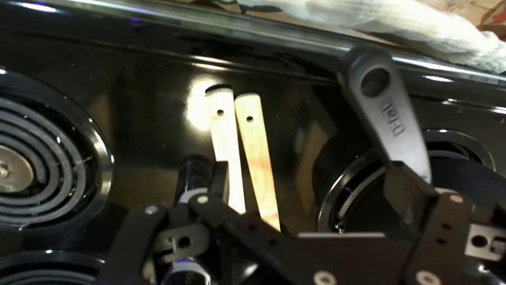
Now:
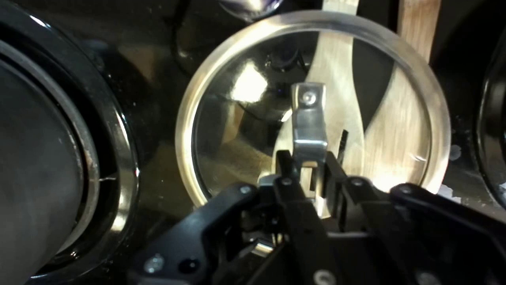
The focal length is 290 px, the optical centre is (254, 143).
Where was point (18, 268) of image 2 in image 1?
out of view
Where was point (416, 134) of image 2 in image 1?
hidden
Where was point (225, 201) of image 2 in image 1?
on the gripper
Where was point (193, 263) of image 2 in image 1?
on the gripper
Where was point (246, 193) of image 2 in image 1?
on the gripper
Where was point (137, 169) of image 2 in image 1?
out of view
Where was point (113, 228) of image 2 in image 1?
out of view
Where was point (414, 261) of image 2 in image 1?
on the gripper
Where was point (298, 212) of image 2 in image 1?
on the gripper
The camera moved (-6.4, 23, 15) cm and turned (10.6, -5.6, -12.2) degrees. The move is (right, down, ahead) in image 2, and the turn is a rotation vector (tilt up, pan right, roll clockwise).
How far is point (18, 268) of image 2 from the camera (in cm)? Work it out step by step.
Match in image 1: out of view, so can't triangulate
Depth by eye ≈ 15.6 cm
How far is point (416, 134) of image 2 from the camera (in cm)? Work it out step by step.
Match in image 1: hidden, so can't triangulate
Depth by eye ≈ 18.4 cm
